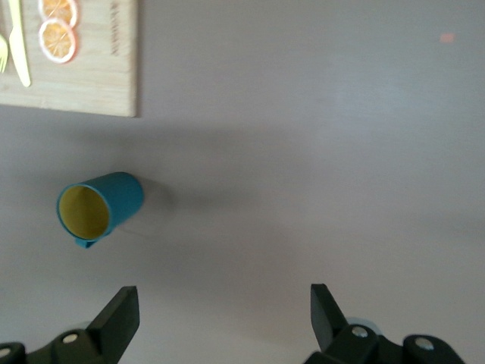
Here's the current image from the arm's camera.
Edge to edge, how wide is the cup? In cm, please. Answer in JSON.

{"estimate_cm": 7}

What's the overall length of the cup? In cm, please. Answer in JSON.

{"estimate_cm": 12}

Depth estimate for the cutting board, please. In cm, please. Answer in JSON.

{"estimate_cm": 43}

